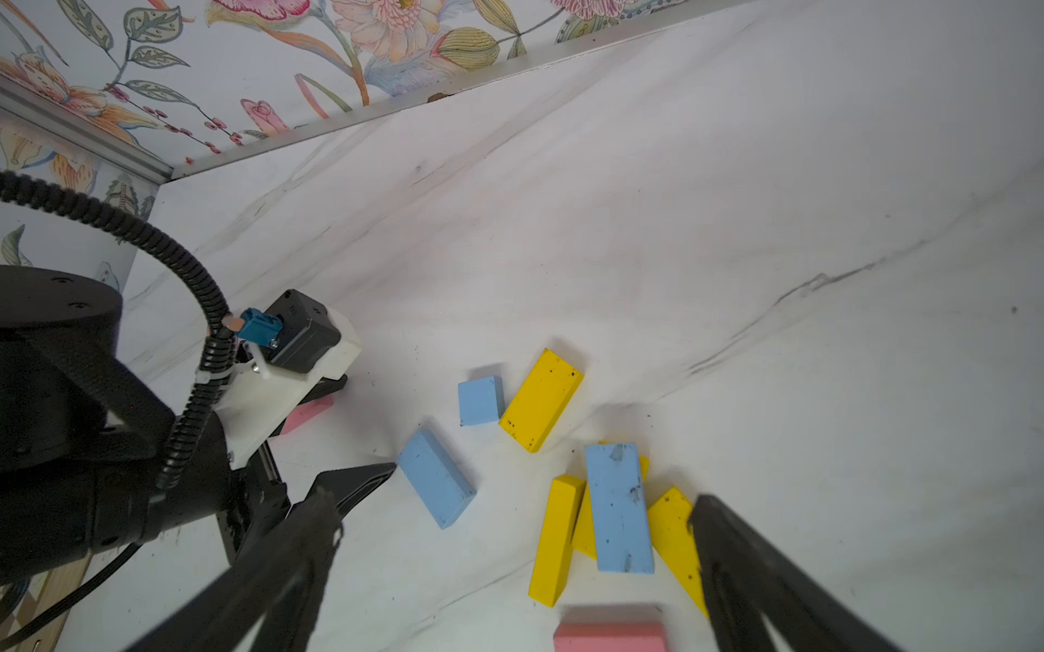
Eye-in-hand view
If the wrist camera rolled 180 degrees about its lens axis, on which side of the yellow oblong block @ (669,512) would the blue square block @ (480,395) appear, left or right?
right

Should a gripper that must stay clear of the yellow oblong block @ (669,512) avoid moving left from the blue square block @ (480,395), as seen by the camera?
no

